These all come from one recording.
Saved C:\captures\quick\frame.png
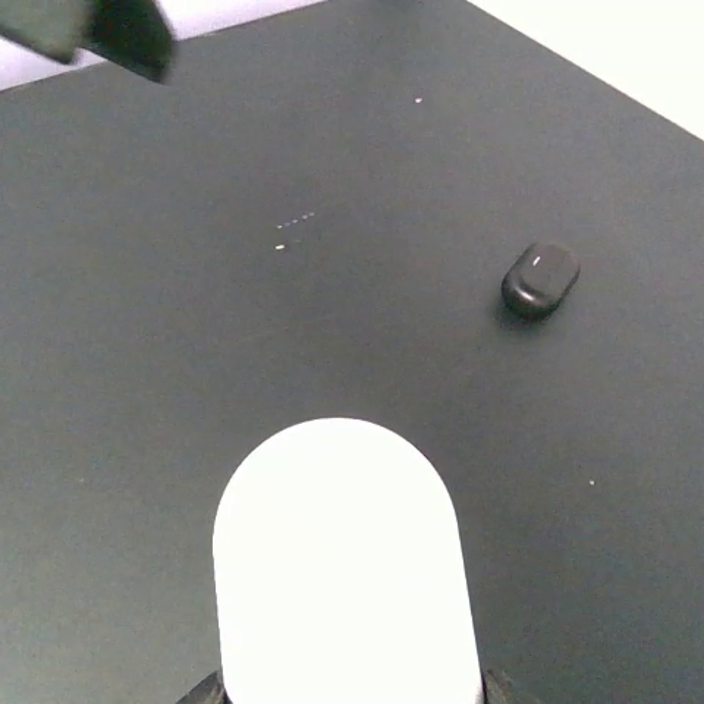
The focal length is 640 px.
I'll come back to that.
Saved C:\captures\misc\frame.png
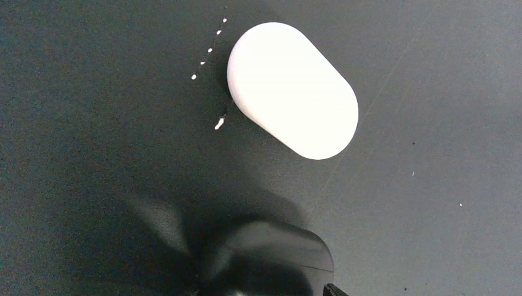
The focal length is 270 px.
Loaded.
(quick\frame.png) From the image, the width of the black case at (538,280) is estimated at 0.04 m.
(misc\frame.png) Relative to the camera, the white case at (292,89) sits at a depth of 0.10 m.
